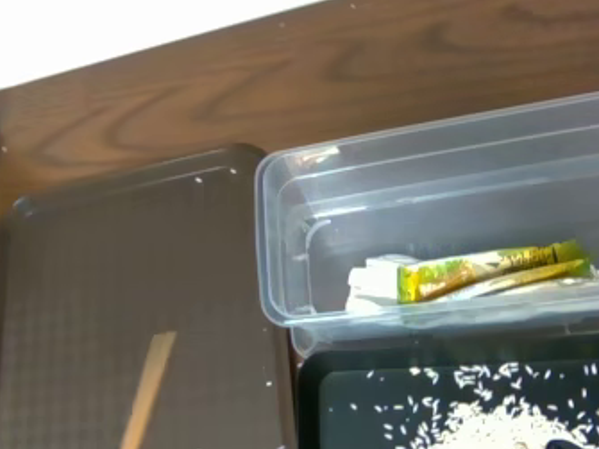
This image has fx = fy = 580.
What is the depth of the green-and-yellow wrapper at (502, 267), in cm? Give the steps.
Actual span: about 13.1 cm
Edge pixels: (397, 285), (585, 254)
Apparent span = sqrt((585 - 397)^2 + (285 - 254)^2) = 191 px
Depth = focal length * actual span / apparent span = 580 * 13.1 / 191 = 39.8 cm
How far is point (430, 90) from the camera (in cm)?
52.2
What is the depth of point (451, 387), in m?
0.432
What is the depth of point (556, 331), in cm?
42.2
